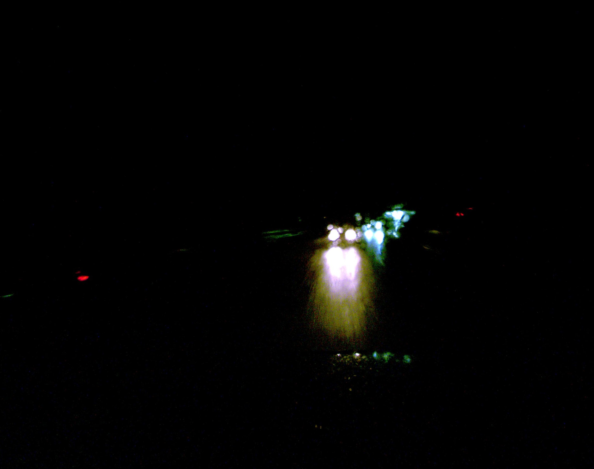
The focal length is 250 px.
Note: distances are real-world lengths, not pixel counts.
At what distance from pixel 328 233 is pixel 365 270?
25.4 metres

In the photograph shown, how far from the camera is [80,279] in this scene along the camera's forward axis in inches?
248

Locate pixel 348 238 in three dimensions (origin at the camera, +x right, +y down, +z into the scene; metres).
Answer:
(3.78, 0.28, 17.91)

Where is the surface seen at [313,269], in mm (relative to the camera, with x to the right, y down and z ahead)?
(602, 1271, 9126)

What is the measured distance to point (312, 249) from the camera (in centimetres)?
1546

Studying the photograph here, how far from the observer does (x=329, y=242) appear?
64.0 ft

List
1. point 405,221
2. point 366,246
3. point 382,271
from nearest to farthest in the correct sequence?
point 382,271 < point 366,246 < point 405,221

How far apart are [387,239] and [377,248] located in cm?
613

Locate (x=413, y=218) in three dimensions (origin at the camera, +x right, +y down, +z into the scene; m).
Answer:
(29.47, -4.04, 60.81)

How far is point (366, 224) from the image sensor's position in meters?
61.1

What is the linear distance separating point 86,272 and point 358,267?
25.5 feet

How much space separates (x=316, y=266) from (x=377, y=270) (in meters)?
2.40

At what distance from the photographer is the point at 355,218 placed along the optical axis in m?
73.9

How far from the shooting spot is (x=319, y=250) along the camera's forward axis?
600 inches

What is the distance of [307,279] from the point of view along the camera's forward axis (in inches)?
302

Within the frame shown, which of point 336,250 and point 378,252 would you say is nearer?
point 378,252

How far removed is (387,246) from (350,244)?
3.17 meters

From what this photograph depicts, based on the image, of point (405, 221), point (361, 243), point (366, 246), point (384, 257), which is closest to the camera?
point (384, 257)

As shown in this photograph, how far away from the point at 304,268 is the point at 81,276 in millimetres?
6223

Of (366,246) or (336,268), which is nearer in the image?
(336,268)

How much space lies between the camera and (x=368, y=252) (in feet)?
42.7

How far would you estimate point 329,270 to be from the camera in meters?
8.67

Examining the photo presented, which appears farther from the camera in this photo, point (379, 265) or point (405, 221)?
point (405, 221)
